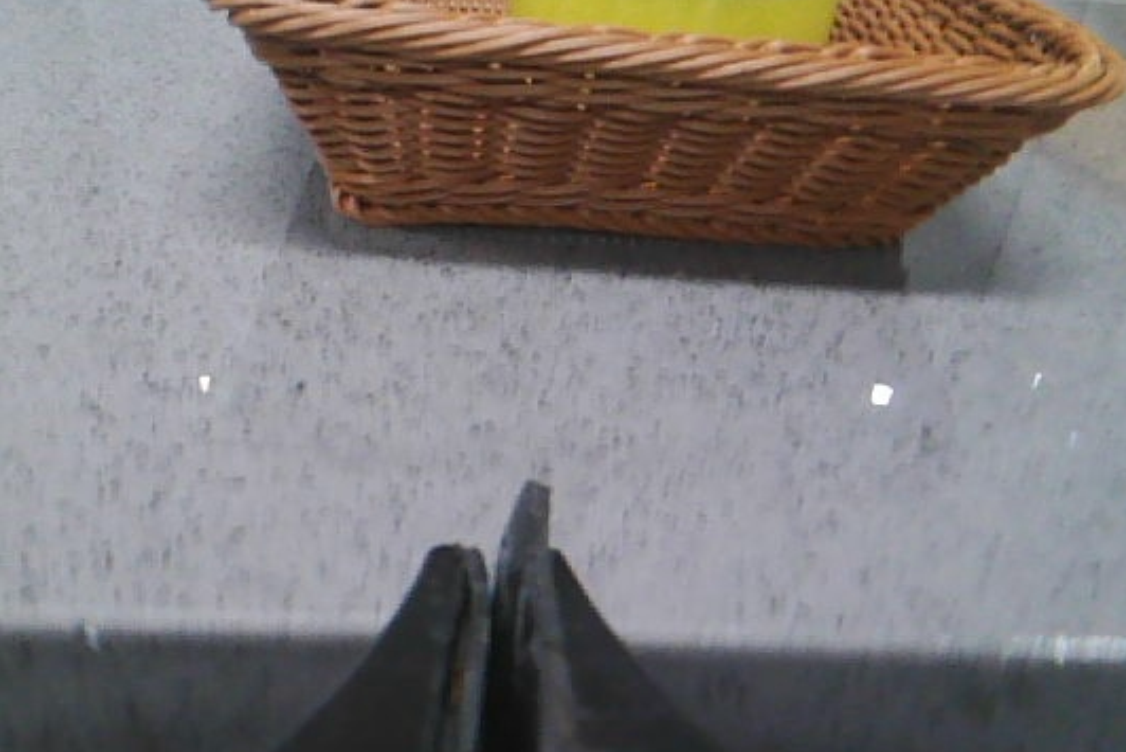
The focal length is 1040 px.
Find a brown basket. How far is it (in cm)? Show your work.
Position in the image: (674, 115)
Opposite edges: (280, 84), (1124, 84)
Size in pixels = 1124 - 280 = 844 px
Actual size ≈ 21.3 cm
Distance from the camera = focal length * actual size / size in pixels = 1040 * 21.3 / 844 = 26.2 cm
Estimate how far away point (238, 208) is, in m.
0.31
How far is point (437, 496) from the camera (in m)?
0.21
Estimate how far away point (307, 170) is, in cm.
33.6
